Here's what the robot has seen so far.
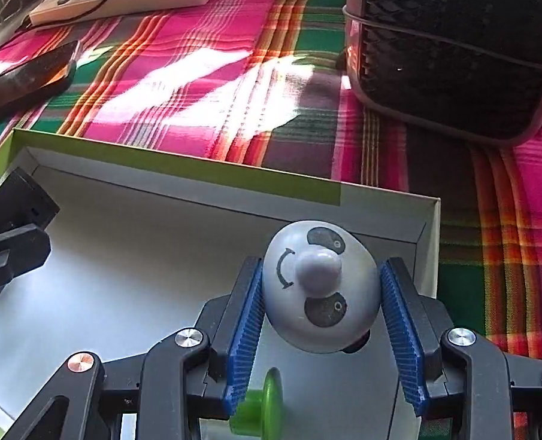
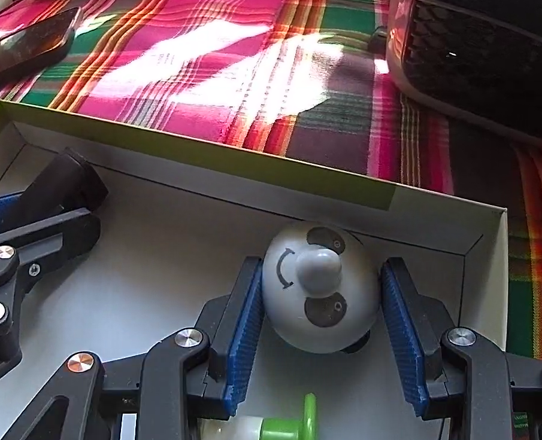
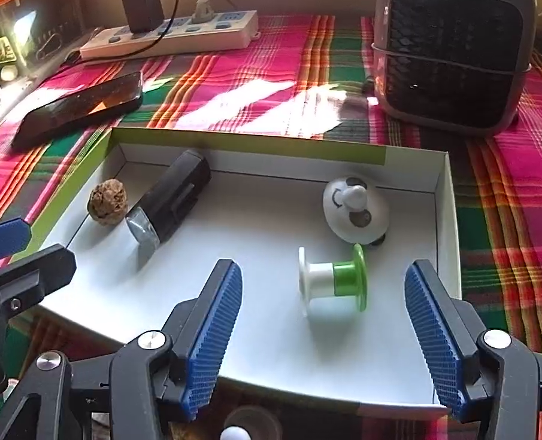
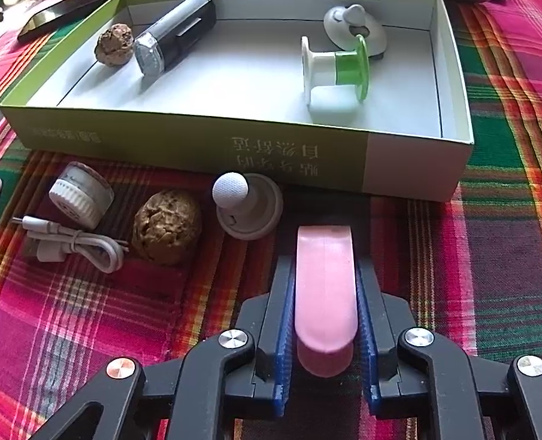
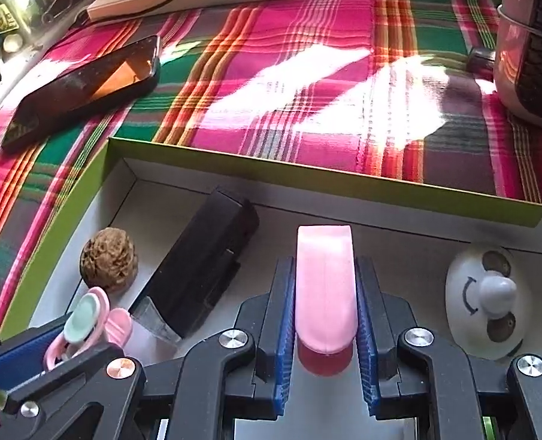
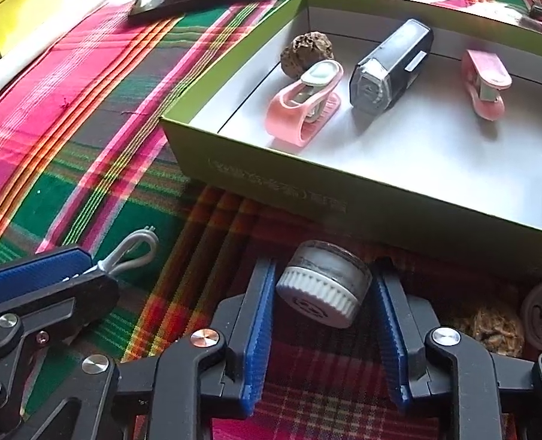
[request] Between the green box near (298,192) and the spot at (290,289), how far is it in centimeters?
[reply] 3.8 cm
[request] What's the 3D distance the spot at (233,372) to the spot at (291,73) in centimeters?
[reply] 15.3 cm
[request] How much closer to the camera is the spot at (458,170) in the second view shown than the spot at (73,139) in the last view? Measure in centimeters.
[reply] 5.3 cm
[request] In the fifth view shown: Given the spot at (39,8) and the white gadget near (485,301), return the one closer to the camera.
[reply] the white gadget near (485,301)
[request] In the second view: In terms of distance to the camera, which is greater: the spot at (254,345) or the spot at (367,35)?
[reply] the spot at (367,35)
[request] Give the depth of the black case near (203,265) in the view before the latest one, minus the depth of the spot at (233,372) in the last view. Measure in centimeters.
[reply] 6.0 cm
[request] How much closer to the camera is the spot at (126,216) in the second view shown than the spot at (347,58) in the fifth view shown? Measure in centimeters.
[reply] 6.8 cm
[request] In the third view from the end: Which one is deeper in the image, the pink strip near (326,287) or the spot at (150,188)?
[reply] the spot at (150,188)
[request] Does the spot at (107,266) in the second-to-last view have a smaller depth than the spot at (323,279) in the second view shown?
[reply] no
